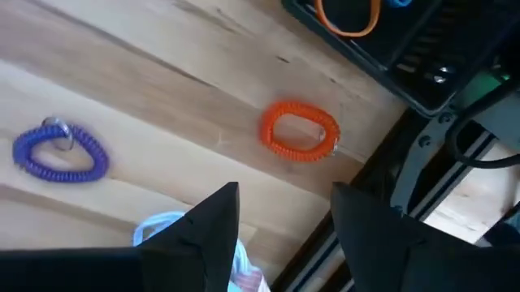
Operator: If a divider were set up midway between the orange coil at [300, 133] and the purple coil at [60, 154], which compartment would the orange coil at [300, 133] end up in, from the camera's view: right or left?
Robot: Right
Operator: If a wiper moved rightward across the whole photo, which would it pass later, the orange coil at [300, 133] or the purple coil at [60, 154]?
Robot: The orange coil
